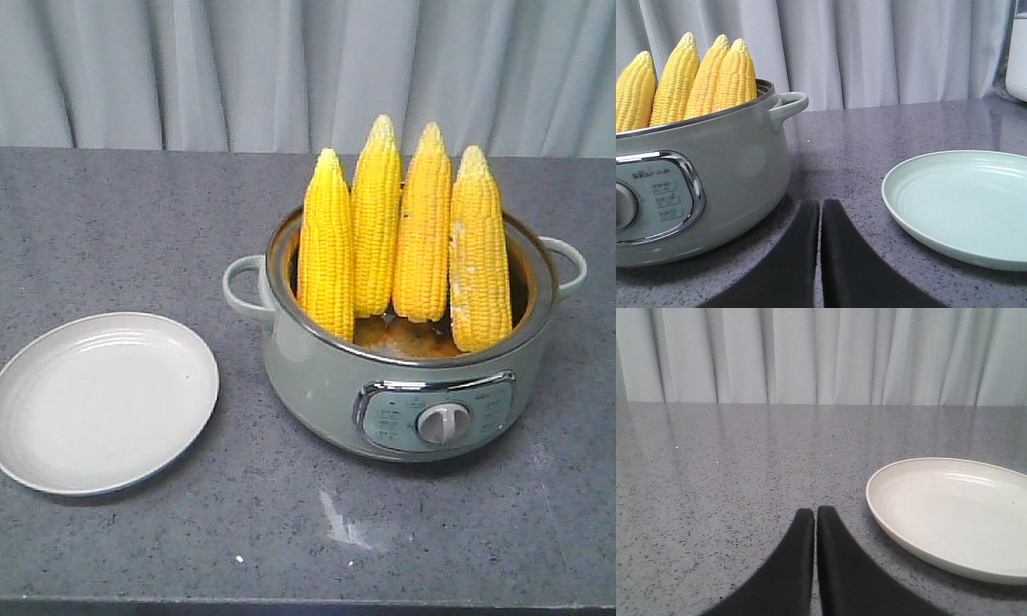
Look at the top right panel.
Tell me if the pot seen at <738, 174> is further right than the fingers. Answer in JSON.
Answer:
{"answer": false}
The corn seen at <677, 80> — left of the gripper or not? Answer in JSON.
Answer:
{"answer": true}
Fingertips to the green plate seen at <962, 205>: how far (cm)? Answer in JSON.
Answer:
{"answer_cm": 25.5}
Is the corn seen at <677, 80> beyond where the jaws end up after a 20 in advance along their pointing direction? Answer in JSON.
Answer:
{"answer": false}
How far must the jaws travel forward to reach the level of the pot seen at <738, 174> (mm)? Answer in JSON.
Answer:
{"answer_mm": 154}
